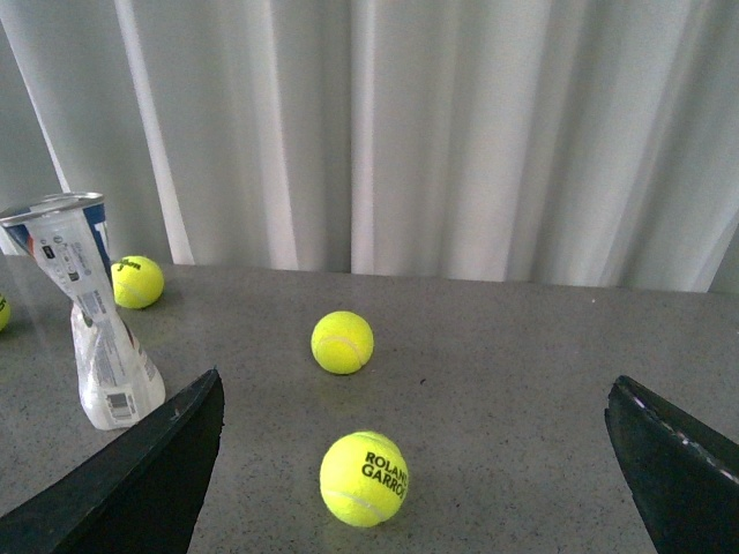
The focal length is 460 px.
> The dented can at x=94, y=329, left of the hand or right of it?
For the dented can at x=94, y=329, it's left.
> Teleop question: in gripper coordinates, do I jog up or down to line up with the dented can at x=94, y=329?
Move the gripper down.
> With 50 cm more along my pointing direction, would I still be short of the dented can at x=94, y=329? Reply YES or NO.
NO
